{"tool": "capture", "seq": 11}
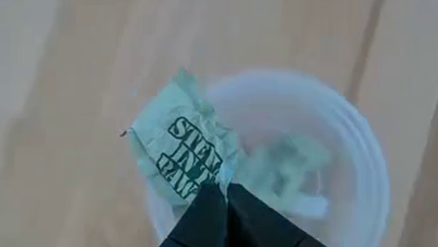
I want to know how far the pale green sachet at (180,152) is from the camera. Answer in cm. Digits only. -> 11.5
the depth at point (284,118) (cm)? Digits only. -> 24.1
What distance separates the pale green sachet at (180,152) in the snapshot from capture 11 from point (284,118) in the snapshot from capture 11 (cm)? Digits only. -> 13.5
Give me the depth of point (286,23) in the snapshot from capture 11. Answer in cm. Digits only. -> 24.7
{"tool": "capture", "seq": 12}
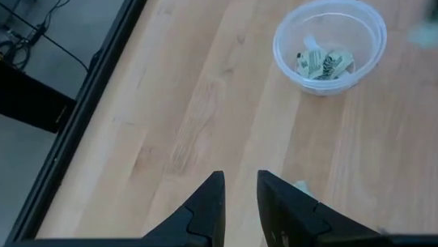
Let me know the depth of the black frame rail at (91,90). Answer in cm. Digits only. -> 40.7
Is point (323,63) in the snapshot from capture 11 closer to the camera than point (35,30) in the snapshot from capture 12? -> yes
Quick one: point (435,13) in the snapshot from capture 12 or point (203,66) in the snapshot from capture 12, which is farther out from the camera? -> point (203,66) in the snapshot from capture 12
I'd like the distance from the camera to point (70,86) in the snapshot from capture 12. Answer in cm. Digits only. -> 182.2
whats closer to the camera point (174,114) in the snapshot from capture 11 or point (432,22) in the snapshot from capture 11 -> point (174,114) in the snapshot from capture 11
